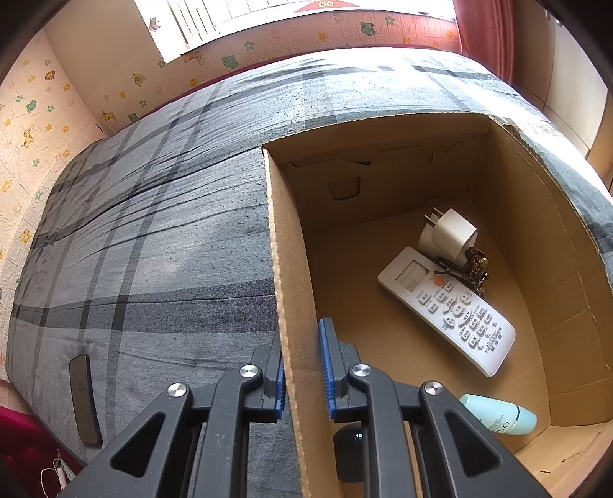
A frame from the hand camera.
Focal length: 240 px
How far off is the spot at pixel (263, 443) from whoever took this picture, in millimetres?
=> About 153 millimetres
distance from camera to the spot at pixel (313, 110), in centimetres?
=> About 37.9 centimetres
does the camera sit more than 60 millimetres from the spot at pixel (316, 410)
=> Yes
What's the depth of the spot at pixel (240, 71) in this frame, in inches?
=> About 31.8 inches
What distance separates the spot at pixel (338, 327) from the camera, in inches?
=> About 7.7 inches
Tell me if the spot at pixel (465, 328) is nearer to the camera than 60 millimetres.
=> No
